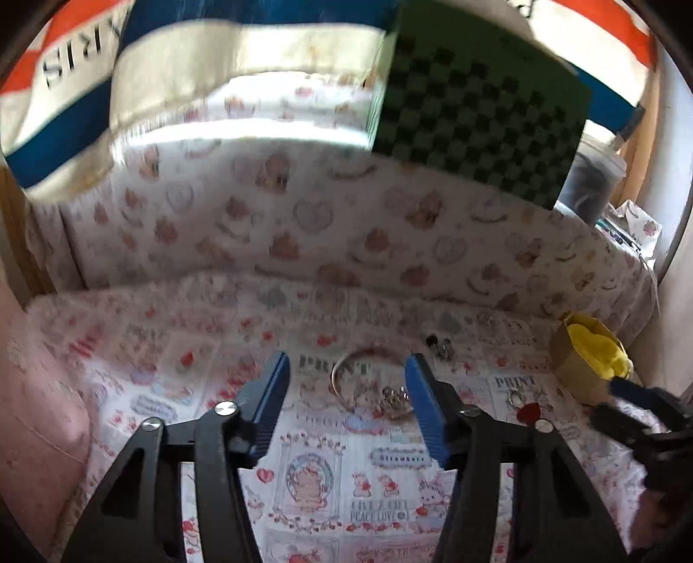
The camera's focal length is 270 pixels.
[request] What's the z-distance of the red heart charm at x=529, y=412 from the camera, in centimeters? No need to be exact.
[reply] 18
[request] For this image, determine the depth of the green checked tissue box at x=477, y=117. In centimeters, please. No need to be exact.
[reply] 14
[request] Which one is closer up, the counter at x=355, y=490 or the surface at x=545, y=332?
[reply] counter at x=355, y=490
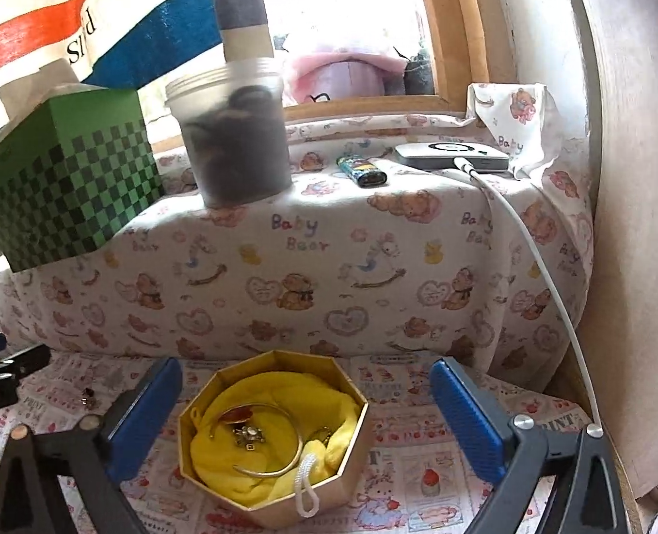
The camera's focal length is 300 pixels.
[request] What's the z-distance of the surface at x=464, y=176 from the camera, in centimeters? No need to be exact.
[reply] 19
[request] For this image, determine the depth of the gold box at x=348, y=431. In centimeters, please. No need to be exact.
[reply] 14
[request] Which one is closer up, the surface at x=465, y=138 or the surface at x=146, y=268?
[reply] surface at x=146, y=268
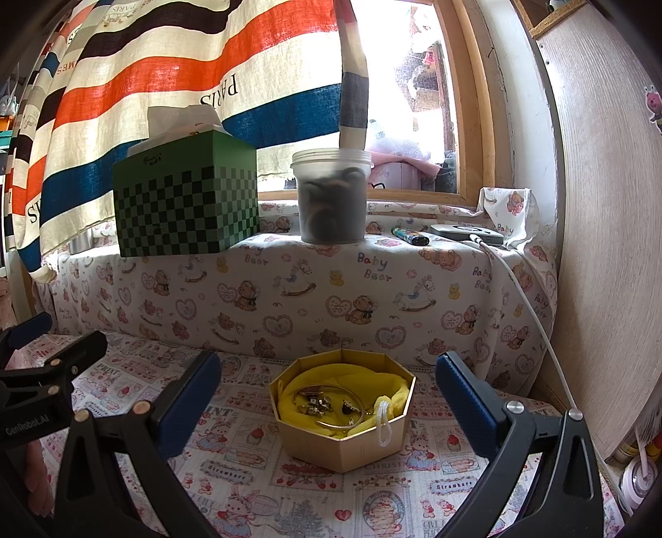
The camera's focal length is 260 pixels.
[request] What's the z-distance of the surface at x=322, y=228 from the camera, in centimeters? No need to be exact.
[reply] 27
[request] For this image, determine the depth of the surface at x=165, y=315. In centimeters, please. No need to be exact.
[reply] 30
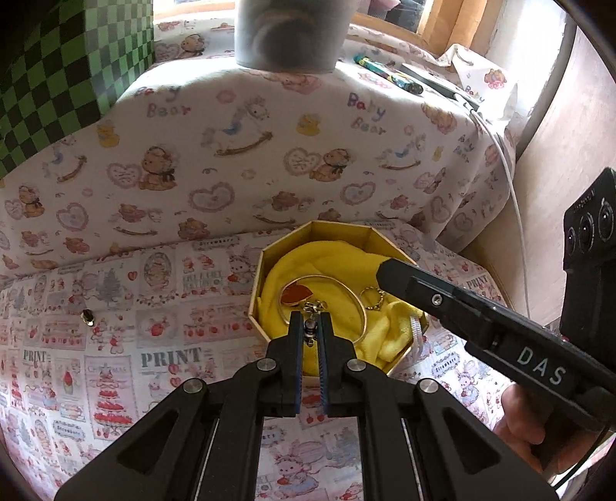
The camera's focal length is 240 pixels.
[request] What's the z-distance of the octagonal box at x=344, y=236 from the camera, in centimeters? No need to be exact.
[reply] 19
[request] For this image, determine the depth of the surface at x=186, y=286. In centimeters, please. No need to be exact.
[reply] 18
